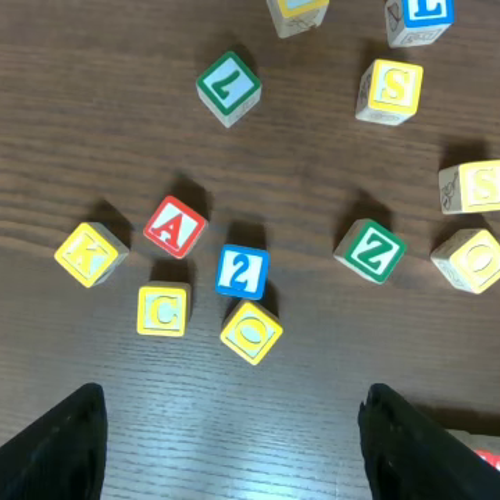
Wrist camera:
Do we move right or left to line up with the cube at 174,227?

left

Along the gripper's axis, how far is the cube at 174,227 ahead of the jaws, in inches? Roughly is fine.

About 7 in, forward only.

